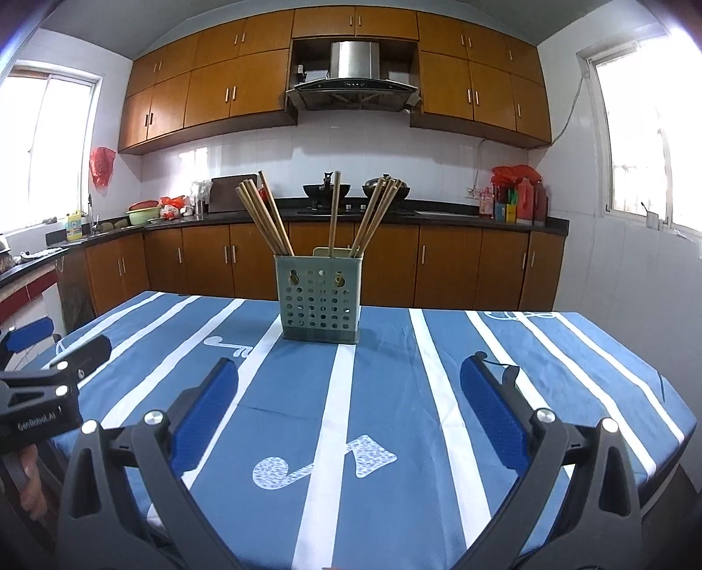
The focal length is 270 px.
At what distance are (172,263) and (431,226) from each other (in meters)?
1.705

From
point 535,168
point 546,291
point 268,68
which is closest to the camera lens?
point 268,68

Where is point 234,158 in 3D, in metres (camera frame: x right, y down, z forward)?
(-0.946, -1.044, 1.881)

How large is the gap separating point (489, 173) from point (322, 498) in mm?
2361

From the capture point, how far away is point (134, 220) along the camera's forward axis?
1674 millimetres

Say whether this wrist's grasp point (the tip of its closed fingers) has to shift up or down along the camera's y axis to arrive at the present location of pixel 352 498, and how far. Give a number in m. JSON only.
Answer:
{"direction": "down", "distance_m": 0.142}

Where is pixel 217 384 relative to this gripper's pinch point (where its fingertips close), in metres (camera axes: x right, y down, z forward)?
(-0.053, 0.002, -0.038)

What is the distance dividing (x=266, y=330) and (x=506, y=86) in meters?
2.223

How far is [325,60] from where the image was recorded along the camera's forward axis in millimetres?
1610

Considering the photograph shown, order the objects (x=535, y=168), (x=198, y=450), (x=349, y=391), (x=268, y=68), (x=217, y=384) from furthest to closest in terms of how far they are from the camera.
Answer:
1. (x=535, y=168)
2. (x=268, y=68)
3. (x=349, y=391)
4. (x=217, y=384)
5. (x=198, y=450)

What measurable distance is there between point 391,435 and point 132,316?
57.5 centimetres

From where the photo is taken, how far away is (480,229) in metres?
1.488

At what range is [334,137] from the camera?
6.049 feet

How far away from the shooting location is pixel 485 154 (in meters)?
1.841

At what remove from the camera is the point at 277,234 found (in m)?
0.370

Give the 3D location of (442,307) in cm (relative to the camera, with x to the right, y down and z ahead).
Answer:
(59.4, 13.9, 165.0)

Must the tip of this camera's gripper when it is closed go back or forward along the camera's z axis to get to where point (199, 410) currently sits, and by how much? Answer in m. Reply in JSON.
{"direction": "back", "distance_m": 0.054}

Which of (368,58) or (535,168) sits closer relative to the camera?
(368,58)

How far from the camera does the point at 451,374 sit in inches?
13.68

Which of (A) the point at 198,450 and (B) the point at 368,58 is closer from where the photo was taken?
(A) the point at 198,450

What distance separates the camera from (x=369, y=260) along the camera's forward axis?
1556mm

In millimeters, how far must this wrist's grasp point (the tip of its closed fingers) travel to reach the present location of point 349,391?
209

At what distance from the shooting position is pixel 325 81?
1.315 meters

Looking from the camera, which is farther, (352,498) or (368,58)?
(368,58)

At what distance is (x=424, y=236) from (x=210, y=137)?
1.911 m

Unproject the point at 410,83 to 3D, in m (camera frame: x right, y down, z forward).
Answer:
(0.476, -1.607, 1.653)

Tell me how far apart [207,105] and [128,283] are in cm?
136.9
